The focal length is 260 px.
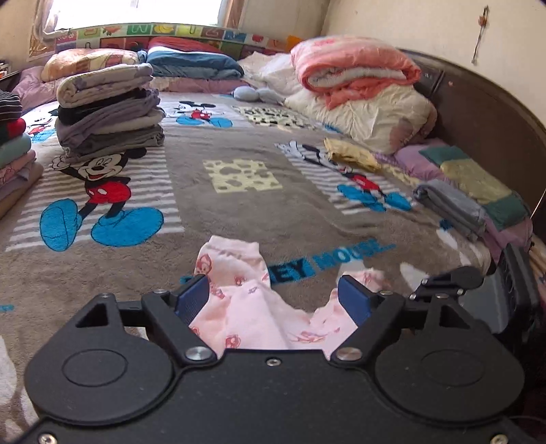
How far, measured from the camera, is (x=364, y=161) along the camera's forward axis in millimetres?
731

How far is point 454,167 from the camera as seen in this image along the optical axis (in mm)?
761

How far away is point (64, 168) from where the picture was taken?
1.291 ft

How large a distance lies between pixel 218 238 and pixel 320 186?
29.7 cm

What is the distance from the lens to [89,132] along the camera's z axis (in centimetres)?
41.2

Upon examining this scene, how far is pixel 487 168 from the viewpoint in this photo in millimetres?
804

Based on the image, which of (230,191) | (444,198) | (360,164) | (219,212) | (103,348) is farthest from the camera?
(360,164)

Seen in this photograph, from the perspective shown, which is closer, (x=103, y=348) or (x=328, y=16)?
(x=103, y=348)

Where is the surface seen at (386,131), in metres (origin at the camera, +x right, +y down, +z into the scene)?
(0.435, -0.346, 0.879)

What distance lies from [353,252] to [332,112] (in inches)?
31.57

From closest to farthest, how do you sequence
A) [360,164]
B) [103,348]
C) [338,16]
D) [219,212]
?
[103,348] < [219,212] < [360,164] < [338,16]

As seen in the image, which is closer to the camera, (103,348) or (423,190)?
(103,348)

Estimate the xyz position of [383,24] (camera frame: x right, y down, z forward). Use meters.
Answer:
(0.718, -1.296, 1.188)

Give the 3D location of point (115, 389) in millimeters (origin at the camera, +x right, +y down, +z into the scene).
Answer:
(-37, 39, 41)

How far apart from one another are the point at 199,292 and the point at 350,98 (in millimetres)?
1074

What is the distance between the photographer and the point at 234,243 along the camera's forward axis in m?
0.337

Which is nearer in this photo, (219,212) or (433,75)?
(219,212)

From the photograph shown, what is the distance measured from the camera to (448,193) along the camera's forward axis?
2.005 ft

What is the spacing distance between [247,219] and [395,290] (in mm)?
257

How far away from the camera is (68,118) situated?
1.206 ft

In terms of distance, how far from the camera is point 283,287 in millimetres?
310

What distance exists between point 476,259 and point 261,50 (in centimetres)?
185.0

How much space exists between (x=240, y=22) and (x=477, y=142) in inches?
66.29
